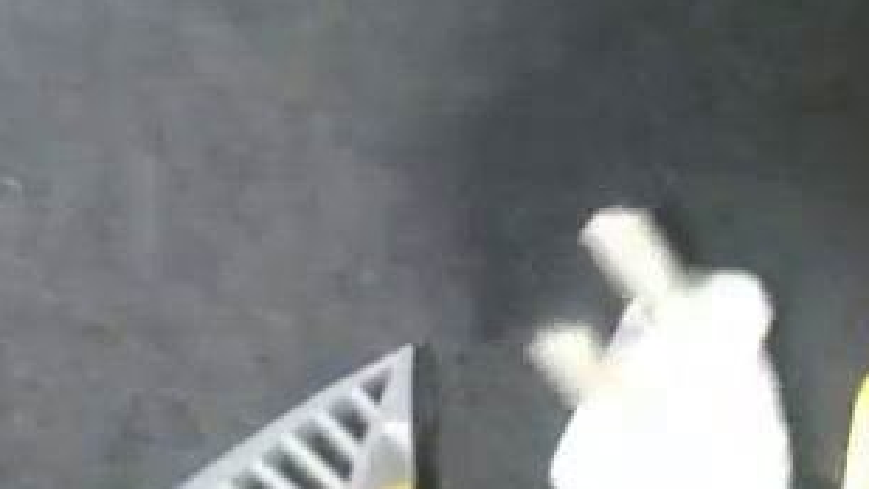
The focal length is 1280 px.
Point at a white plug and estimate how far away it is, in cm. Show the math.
Pixel: (673, 448)
Edges: (557, 451), (780, 404)
Size in pixels = √((780 - 557)² + (451 - 404)²) = 228 px
Real size ≈ 2.4 cm
Depth = focal length · real size / size in pixels = 1280 · 2.4 / 228 = 13.5 cm
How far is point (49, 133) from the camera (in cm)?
12.1
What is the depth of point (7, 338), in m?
0.13
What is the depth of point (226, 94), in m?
0.12
